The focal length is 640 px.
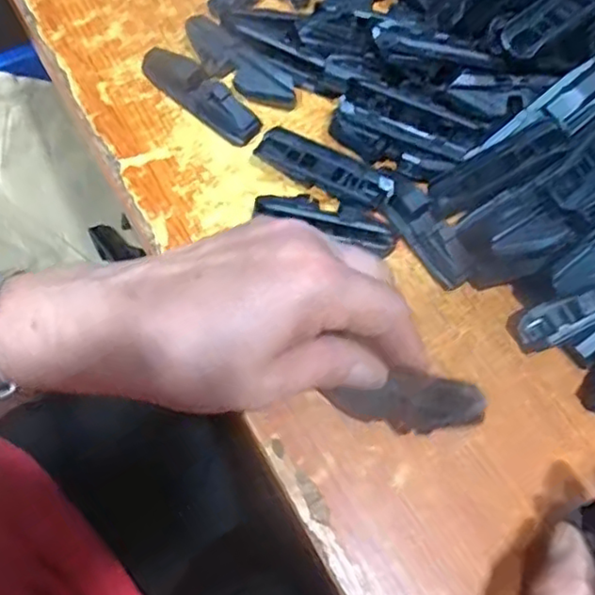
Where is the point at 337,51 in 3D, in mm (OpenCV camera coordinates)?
(22, -134, 347)

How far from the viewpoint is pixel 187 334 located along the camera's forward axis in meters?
0.22

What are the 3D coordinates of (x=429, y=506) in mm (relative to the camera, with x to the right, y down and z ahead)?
(60, 95, 289)

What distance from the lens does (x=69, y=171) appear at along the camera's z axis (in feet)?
2.47

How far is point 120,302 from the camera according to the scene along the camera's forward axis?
22.1 cm

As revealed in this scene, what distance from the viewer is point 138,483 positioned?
19.20 inches

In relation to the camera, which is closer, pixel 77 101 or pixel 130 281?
pixel 130 281

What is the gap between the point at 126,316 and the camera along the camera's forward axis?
8.56 inches

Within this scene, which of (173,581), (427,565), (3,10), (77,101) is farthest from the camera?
(3,10)

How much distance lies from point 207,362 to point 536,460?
0.569 ft

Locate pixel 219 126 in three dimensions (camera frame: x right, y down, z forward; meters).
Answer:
(-0.042, -0.092, 0.343)

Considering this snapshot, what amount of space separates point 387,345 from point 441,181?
0.362 ft

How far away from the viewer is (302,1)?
381 mm

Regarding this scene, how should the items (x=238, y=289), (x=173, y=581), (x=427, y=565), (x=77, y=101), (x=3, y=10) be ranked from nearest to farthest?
(x=238, y=289)
(x=427, y=565)
(x=77, y=101)
(x=173, y=581)
(x=3, y=10)

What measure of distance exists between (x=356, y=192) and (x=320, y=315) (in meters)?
0.12

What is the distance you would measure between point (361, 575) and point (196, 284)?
149 mm

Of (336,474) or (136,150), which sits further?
(136,150)

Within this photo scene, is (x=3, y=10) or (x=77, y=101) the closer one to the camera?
(x=77, y=101)

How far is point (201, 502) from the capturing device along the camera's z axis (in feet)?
1.61

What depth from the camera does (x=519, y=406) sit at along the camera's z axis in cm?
31.0

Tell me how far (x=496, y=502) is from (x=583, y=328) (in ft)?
0.31

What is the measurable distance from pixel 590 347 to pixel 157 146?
9.55 inches

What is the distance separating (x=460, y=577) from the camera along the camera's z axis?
27.8 centimetres
